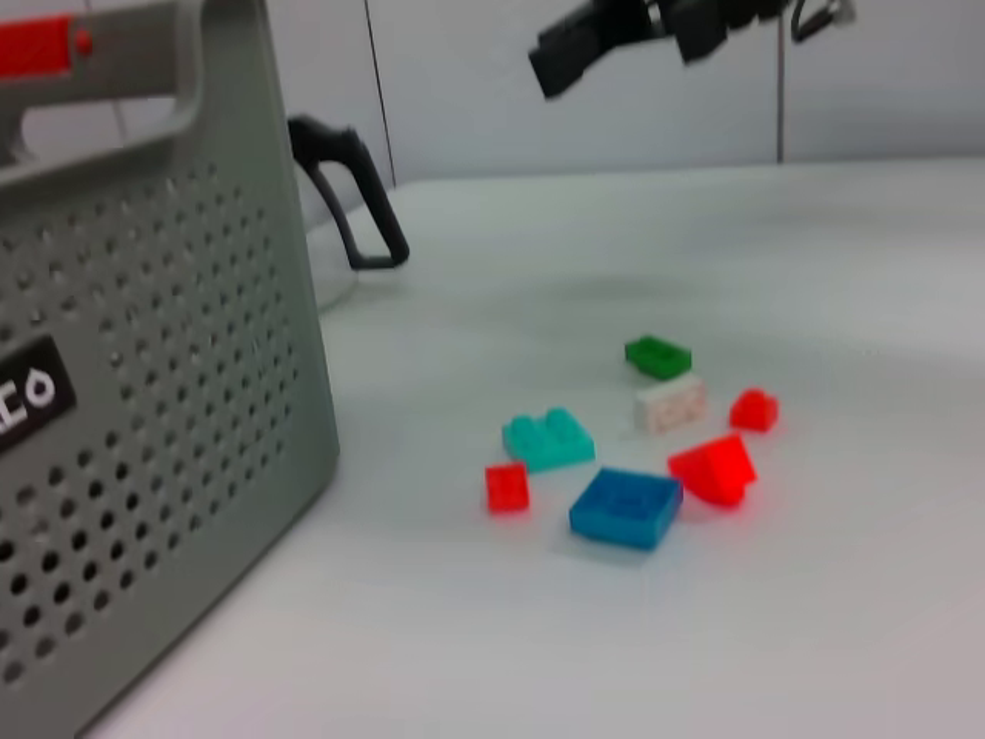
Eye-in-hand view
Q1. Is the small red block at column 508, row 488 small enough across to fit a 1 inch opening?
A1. Yes

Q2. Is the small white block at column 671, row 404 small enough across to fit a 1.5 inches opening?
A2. Yes

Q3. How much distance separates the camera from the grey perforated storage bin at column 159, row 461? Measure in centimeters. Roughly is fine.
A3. 28 centimeters

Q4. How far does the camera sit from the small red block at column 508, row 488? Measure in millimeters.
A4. 355 millimeters

